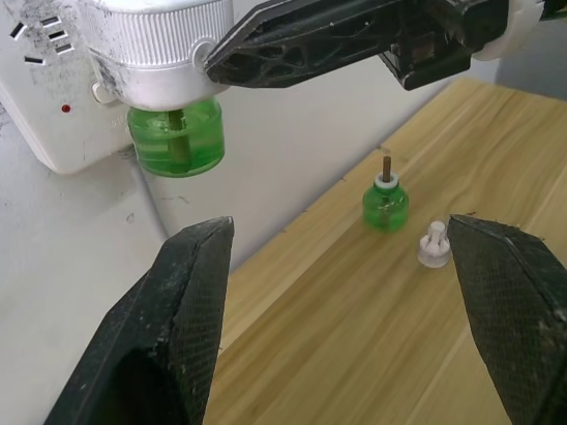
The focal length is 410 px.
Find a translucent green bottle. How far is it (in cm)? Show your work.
Location: (178, 143)
Opposite edges: (135, 145), (222, 135)
Size in the image = sqrt((222 - 135)**2 + (145 - 135)**2) = 88 px
Physical size ~ 3.9 cm
Depth = focal length * physical size / size in the image = 410 * 3.9 / 88 = 18.2 cm
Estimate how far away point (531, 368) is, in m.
0.066
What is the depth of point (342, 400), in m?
0.278
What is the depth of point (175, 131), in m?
0.175
